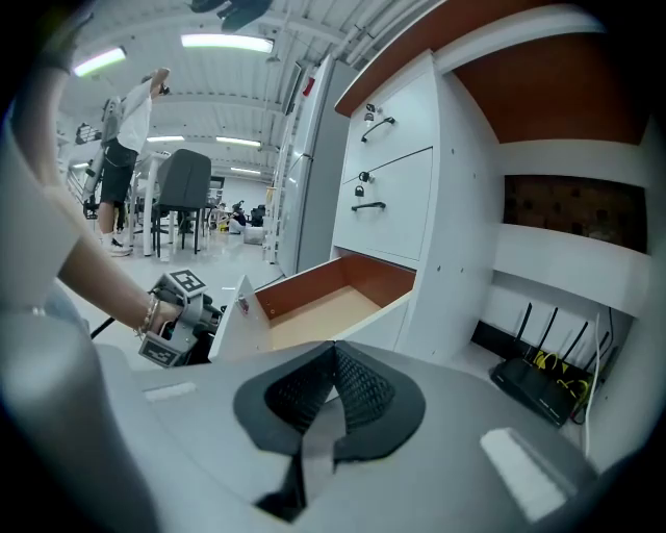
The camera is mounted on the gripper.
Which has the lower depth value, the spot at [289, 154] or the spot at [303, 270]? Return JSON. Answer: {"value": "spot at [303, 270]"}
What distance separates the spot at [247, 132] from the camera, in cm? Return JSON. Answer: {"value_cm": 301.8}
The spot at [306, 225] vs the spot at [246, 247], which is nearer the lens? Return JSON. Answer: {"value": "spot at [306, 225]"}
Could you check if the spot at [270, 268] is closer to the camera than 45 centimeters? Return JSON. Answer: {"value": false}
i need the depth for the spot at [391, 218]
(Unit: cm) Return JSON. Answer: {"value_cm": 25.8}
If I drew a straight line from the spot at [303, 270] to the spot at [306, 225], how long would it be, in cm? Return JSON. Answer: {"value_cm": 23.0}
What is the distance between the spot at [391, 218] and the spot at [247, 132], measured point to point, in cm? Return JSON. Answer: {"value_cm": 490.8}
